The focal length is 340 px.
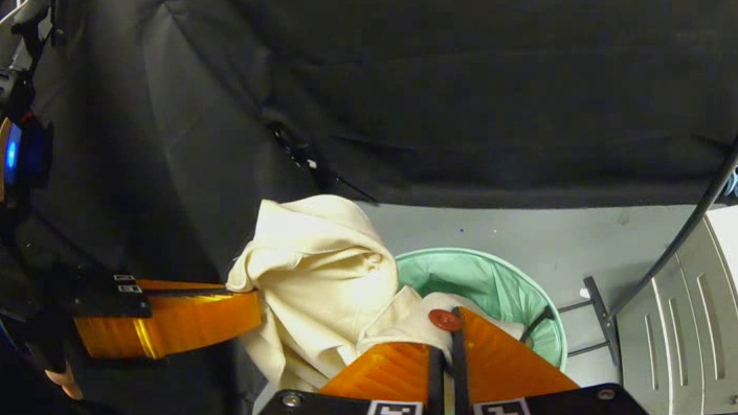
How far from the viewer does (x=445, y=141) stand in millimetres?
752

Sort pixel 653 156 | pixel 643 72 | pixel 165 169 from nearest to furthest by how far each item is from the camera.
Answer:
pixel 643 72 → pixel 653 156 → pixel 165 169

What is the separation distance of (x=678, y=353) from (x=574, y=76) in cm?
66.2

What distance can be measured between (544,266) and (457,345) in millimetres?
971

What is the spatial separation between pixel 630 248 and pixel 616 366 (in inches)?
17.33

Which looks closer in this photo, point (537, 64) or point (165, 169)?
point (537, 64)

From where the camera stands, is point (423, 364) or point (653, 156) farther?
point (653, 156)

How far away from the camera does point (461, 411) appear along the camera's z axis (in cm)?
7.3

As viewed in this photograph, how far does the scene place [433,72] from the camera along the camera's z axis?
61.4cm

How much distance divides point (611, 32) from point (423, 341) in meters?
0.66

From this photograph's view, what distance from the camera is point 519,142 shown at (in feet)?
2.25

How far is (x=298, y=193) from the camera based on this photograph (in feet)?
3.57

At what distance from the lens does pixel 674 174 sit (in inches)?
23.73

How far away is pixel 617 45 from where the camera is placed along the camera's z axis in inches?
16.85

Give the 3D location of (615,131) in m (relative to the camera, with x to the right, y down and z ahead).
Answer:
(0.544, -0.181, 0.578)

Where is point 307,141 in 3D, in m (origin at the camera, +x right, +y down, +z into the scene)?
(-0.178, -0.202, 0.909)

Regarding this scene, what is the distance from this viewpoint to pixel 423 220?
119.7cm

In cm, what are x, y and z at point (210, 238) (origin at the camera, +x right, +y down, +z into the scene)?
(-55.2, 13.8, 106.5)

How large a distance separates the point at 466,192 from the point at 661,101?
0.57 metres

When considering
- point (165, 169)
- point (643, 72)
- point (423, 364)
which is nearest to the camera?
point (423, 364)

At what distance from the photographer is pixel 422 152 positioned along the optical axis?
80.1 cm

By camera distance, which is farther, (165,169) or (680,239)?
(165,169)

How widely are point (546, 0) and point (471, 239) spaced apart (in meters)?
0.86
